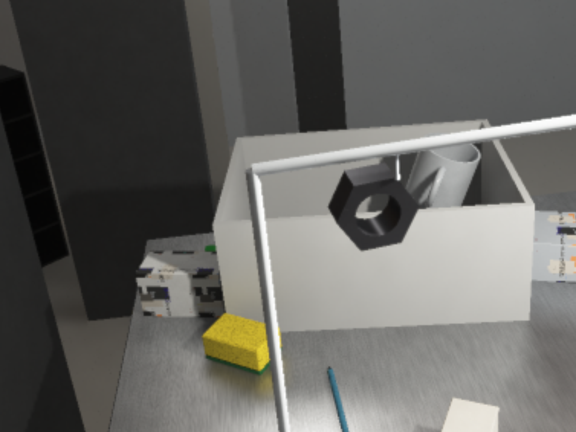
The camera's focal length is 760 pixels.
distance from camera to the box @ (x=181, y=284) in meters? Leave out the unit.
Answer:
1.061
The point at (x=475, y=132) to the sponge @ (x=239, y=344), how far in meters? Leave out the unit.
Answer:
0.633
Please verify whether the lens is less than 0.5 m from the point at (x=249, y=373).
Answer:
no
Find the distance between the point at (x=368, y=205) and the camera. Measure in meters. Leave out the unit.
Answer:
1.265
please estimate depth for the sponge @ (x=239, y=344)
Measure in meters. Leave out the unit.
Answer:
0.957
